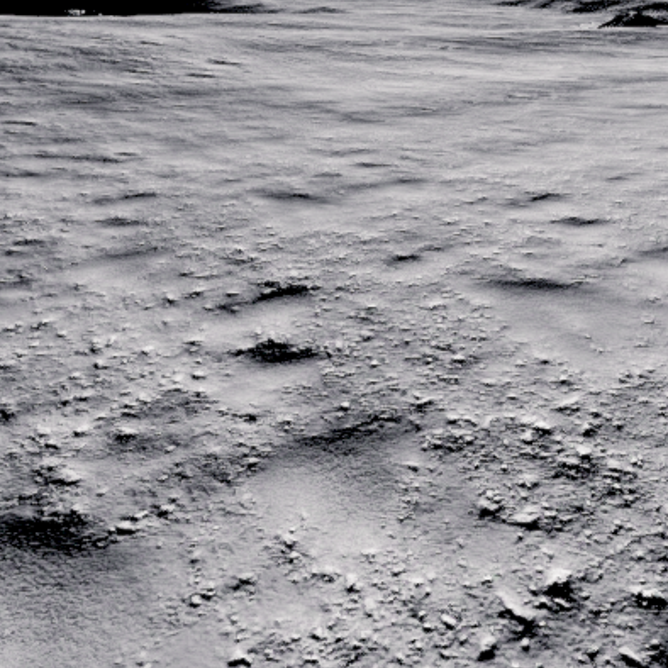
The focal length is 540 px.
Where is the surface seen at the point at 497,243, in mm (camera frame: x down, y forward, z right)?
(-1016, 5828, 1834)

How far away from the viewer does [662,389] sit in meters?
3.46

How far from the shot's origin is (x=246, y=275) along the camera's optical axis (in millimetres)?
5682

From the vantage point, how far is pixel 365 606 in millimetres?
2485

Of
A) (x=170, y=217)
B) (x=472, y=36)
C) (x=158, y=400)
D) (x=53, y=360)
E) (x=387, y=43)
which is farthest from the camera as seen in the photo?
(x=472, y=36)

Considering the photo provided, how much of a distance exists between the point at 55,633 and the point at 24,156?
9833 mm

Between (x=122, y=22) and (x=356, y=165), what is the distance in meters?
65.6

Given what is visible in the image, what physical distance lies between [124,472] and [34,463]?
0.60 metres

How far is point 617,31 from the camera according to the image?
3725cm

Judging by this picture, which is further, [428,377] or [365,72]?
[365,72]

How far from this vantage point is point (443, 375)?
12.7ft

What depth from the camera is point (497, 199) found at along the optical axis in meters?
7.18

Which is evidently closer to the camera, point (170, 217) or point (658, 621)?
point (658, 621)

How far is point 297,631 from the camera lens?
2.43m

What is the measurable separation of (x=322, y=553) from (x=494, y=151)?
873cm

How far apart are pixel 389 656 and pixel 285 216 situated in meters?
5.84

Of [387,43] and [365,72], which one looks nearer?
[365,72]

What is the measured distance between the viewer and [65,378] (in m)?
4.35

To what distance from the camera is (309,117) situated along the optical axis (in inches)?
511

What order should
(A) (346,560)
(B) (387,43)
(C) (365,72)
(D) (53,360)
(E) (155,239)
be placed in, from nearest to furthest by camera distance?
(A) (346,560)
(D) (53,360)
(E) (155,239)
(C) (365,72)
(B) (387,43)

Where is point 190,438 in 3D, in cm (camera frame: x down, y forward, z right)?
(66, 361, -89)

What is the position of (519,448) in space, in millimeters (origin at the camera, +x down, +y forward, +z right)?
(681, 3174, 1123)

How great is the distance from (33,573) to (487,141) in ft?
32.9
